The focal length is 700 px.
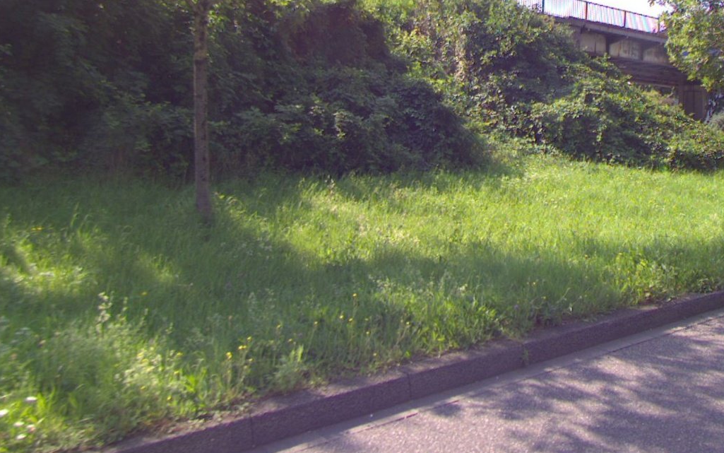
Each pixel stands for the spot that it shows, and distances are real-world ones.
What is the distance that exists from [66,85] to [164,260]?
482cm

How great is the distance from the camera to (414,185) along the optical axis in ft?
36.7

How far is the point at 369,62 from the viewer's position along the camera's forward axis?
1568 centimetres

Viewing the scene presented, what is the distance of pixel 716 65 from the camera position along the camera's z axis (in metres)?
17.7

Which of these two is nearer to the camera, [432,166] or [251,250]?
[251,250]

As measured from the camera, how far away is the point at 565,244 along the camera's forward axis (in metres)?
7.87

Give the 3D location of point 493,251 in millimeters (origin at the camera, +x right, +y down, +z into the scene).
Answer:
(1376, 248, 7274)

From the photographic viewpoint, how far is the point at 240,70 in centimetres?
1203

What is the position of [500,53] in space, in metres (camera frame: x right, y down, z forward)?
(3.80, -4.54, 18.64)

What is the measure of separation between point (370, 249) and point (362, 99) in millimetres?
5986

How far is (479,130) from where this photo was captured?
16.4 meters

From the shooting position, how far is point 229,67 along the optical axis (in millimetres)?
12404

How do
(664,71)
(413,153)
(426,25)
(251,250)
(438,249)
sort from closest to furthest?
(251,250) < (438,249) < (413,153) < (426,25) < (664,71)

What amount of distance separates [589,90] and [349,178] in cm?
971

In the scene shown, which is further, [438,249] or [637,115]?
[637,115]

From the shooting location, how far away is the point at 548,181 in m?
12.3

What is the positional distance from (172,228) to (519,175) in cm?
668

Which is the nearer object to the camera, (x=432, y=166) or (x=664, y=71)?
(x=432, y=166)

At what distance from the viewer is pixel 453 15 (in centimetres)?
1957

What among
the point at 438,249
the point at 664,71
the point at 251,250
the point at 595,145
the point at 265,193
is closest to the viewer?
the point at 251,250

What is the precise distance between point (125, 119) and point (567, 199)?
6.68 m

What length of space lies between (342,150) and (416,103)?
292 centimetres

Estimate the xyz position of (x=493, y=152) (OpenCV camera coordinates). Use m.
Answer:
(2.69, -1.46, 14.10)
